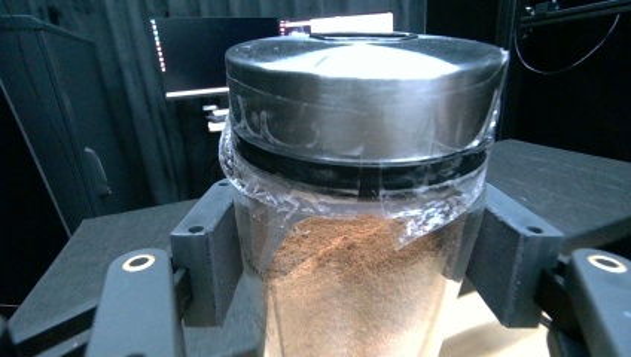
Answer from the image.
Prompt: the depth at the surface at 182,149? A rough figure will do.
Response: 179 centimetres or so.

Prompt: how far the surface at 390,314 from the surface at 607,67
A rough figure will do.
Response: Straight line: 139 centimetres.

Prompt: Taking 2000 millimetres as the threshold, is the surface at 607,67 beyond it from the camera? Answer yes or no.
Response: no

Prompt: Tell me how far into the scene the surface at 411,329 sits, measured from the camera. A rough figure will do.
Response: Looks like 8 centimetres.

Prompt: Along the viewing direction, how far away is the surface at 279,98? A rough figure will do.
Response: Around 6 centimetres.

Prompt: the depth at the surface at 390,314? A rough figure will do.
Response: The camera is 8 centimetres from the surface at 390,314.

